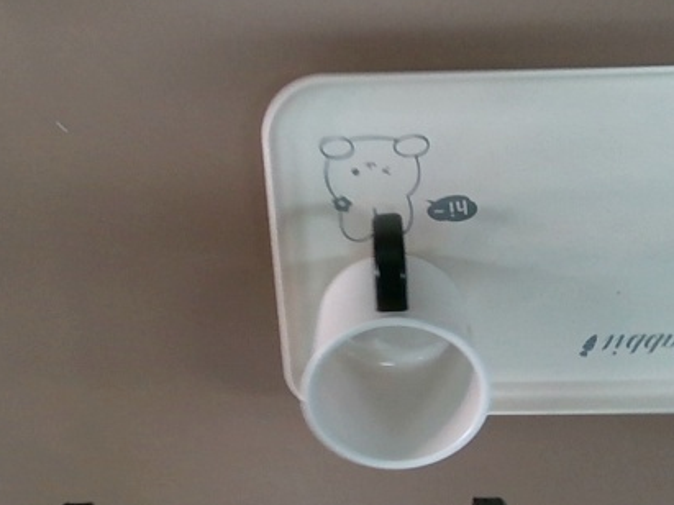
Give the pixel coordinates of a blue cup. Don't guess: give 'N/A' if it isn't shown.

N/A

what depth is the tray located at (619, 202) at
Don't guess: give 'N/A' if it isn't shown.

around 35.9cm

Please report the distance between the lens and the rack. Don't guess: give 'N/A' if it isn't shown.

N/A

